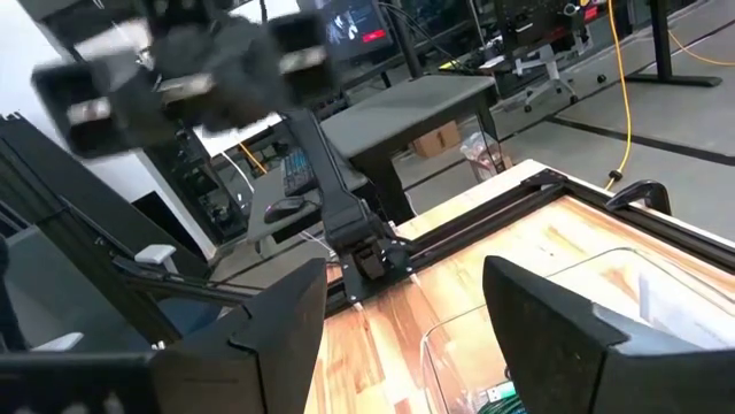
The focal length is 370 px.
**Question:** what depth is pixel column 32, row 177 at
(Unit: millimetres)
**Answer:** 494 millimetres

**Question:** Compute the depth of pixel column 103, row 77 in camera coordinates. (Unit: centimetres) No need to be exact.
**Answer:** 22 centimetres

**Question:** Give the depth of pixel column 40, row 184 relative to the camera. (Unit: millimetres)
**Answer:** 500 millimetres

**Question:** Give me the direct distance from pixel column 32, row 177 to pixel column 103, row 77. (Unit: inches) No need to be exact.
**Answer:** 16 inches

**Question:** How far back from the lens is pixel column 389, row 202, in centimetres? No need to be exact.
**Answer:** 103 centimetres

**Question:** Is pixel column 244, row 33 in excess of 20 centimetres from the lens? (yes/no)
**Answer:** yes

